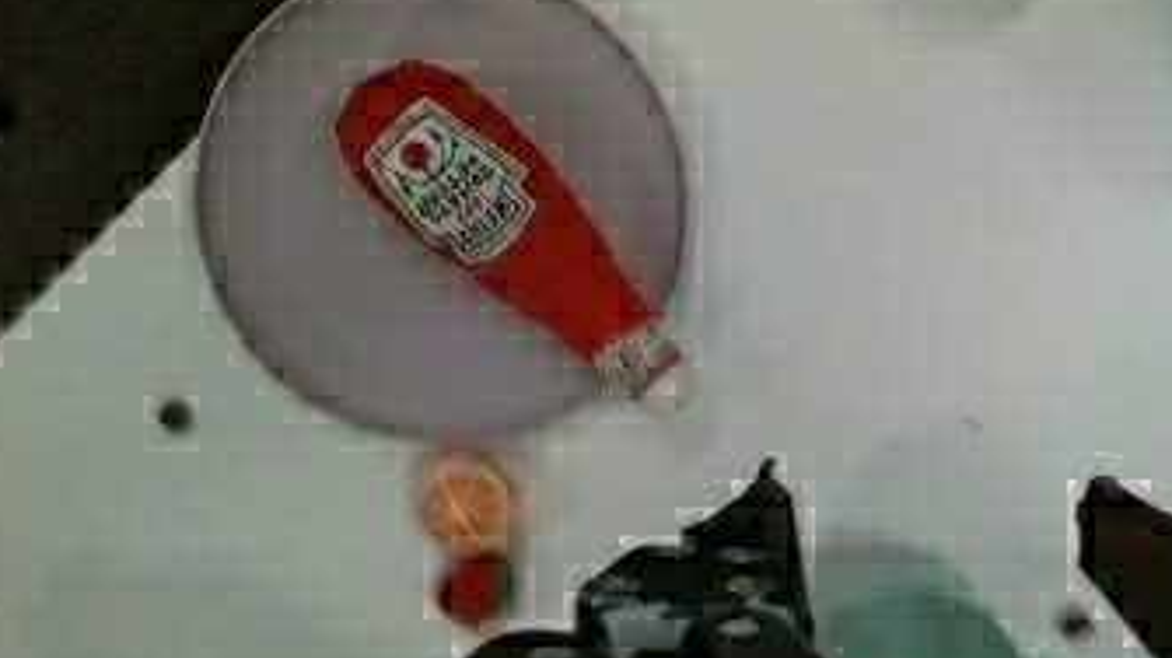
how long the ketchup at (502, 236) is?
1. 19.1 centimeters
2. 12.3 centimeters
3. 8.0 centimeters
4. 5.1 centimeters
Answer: 1
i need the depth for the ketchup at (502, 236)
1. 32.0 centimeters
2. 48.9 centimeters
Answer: 2
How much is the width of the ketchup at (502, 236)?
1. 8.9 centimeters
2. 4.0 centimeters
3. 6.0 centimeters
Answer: 3
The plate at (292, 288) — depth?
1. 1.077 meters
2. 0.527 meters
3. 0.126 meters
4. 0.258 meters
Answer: 2
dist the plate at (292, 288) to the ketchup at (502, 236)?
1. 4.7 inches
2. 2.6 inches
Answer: 1
